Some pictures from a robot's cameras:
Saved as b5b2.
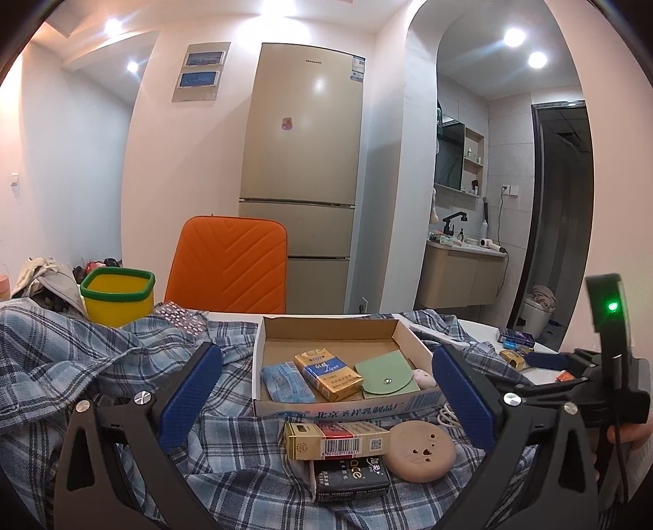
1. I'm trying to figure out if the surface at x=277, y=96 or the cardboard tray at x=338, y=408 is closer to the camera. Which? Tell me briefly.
the cardboard tray at x=338, y=408
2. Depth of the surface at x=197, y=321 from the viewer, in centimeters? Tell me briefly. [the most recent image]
About 40.4 centimetres from the camera.
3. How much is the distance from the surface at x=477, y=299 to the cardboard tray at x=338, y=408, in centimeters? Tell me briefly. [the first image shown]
Looks like 175.0 centimetres.
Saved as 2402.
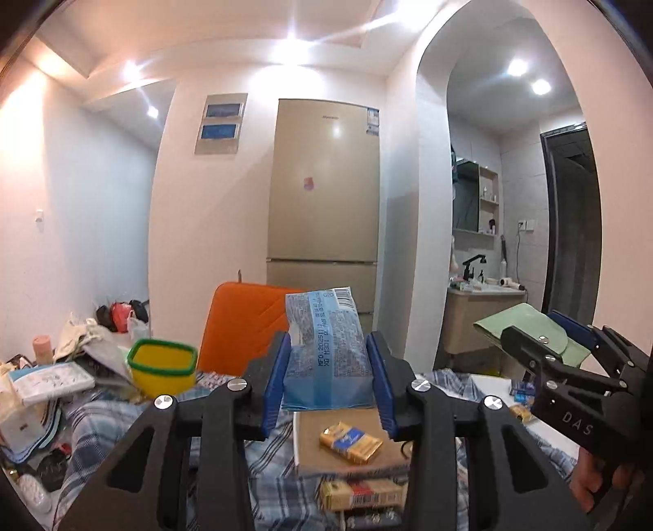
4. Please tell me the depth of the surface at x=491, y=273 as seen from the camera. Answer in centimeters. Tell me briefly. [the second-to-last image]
About 155.0 centimetres from the camera.
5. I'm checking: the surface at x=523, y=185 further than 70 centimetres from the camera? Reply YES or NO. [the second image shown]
YES.
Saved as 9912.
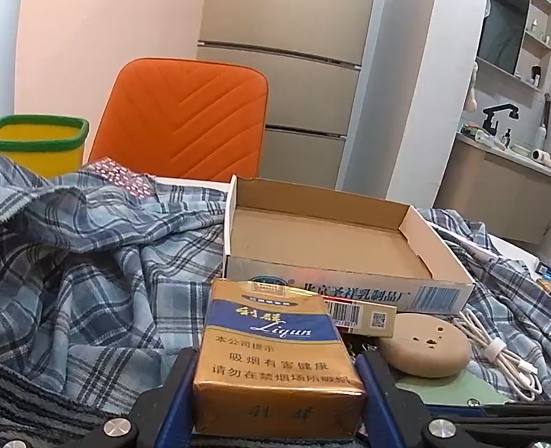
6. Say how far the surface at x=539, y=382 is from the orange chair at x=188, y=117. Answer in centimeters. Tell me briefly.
Roughly 70.7 centimetres.
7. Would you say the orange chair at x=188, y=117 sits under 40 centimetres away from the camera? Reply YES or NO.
NO.
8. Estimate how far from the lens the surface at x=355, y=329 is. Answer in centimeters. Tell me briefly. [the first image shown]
The surface at x=355, y=329 sits about 42.0 centimetres away.
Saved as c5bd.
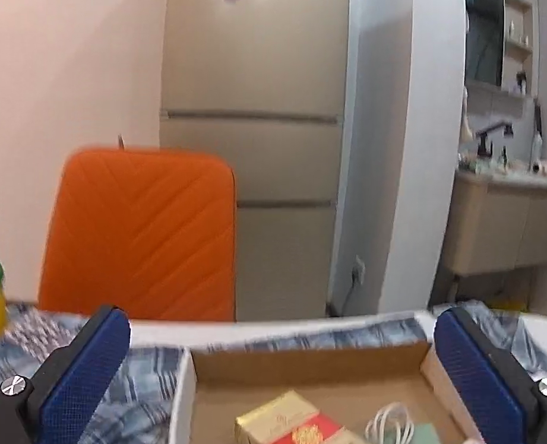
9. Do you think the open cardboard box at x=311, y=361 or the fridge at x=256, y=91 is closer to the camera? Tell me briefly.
Pretty sure it's the open cardboard box.
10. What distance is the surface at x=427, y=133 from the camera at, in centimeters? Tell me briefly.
About 114.8 centimetres from the camera.
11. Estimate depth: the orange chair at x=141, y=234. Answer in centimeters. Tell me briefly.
Looks like 57.5 centimetres.
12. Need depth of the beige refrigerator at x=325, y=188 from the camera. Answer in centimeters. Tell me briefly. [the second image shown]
The beige refrigerator at x=325, y=188 sits about 110.5 centimetres away.
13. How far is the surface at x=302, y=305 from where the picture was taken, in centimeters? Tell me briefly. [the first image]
The camera is 118.8 centimetres from the surface at x=302, y=305.
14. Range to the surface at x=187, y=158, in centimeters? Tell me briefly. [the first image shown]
129.3 centimetres from the camera.
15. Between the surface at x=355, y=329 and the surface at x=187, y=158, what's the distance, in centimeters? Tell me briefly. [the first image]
That's roughly 151.0 centimetres.
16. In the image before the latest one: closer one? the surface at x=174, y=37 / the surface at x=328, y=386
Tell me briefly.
The surface at x=328, y=386.
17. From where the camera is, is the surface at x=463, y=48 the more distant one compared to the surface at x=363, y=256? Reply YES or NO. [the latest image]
NO.
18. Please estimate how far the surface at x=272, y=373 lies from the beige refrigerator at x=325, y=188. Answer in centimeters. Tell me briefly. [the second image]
About 110.5 centimetres.
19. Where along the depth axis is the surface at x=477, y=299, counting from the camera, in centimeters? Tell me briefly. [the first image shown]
About 159.2 centimetres from the camera.
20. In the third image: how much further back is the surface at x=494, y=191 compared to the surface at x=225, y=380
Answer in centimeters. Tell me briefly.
by 133.4 centimetres
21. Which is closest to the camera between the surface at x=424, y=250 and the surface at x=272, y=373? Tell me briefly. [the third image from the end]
It looks like the surface at x=272, y=373 is nearer.
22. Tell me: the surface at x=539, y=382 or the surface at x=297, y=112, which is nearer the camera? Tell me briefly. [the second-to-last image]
It's the surface at x=539, y=382.
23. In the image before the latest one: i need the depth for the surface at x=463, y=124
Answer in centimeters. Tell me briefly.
It's roughly 140.5 centimetres from the lens.
